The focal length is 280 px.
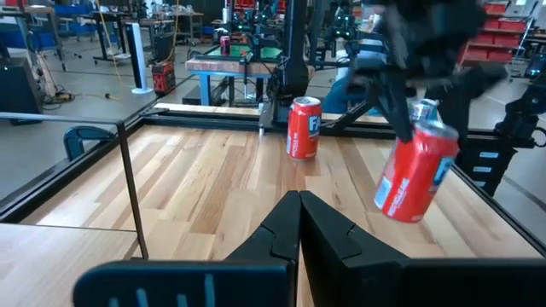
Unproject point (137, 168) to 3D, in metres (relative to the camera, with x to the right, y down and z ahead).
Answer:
(-0.264, 0.024, 0.530)

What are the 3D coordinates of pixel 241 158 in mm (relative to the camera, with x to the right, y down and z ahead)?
(-71, 5, 586)

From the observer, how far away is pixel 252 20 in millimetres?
1687

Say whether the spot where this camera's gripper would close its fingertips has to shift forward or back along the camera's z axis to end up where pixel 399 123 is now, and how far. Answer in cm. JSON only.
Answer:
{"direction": "forward", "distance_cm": 20.1}

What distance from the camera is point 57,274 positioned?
0.26 metres

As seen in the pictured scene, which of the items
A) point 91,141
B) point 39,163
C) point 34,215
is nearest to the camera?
point 34,215

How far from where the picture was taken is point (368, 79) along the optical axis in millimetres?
326

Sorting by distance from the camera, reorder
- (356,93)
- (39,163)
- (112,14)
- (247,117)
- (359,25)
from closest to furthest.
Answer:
(356,93) → (247,117) → (359,25) → (39,163) → (112,14)

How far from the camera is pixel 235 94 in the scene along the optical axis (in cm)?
275.3

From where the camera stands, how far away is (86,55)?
494.1cm

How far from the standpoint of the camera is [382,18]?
0.38m

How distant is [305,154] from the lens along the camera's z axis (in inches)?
22.88

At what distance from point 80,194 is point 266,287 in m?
0.52

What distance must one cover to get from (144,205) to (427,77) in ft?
1.43

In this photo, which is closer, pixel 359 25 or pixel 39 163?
pixel 359 25

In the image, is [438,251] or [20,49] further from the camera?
[20,49]

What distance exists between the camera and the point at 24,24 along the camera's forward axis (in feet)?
10.71

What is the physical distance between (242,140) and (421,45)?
0.44 metres

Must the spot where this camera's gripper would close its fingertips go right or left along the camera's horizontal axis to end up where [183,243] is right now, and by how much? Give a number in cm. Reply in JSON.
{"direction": "left", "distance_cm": 13.1}

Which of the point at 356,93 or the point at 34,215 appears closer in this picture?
the point at 356,93

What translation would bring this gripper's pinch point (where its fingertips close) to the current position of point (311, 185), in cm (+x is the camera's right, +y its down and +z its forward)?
(5.7, 3.5, 39.7)

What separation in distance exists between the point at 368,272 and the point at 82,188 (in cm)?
53.8

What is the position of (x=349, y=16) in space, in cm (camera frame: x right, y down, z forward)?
(45.9, -85.9, 169.4)

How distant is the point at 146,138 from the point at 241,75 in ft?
3.78

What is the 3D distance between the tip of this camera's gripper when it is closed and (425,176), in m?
0.26

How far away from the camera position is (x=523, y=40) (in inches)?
168.38

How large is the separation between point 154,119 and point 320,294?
0.74 meters
